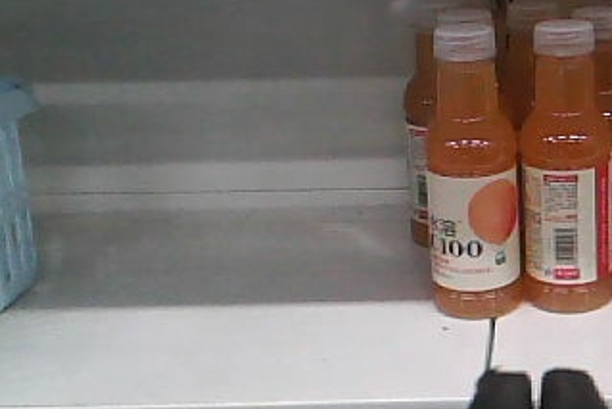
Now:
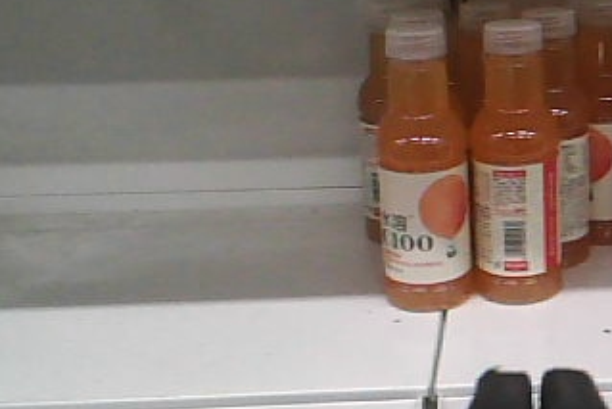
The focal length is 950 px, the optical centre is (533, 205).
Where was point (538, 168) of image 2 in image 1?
[589, 172]
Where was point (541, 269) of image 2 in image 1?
[593, 277]
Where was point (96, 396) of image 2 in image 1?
[142, 401]
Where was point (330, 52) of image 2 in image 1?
[378, 54]
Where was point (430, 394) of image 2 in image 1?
hidden
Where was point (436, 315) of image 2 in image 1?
[485, 324]
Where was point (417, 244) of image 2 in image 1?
[466, 250]
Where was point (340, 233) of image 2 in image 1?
[386, 237]
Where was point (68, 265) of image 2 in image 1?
[116, 267]
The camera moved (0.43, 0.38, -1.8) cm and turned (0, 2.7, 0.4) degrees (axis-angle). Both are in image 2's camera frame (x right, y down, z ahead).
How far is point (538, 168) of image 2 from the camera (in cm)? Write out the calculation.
Match in image 1: (589, 172)
Lens distortion: small
Without the rotation = (589, 172) rotated by (0, -2.7, -0.4) degrees = (544, 172)
Shift in x = 544 - 538 = 6 px, too small to triangulate
Estimated depth ≈ 64.9 cm
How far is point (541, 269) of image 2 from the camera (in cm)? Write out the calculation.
Match in image 1: (593, 277)
Lens distortion: small
Without the rotation = (593, 277) rotated by (0, -2.7, -0.4) degrees = (549, 277)
Shift in x = 549 - 541 = 8 px, too small to triangulate
Estimated depth ≈ 67.6 cm
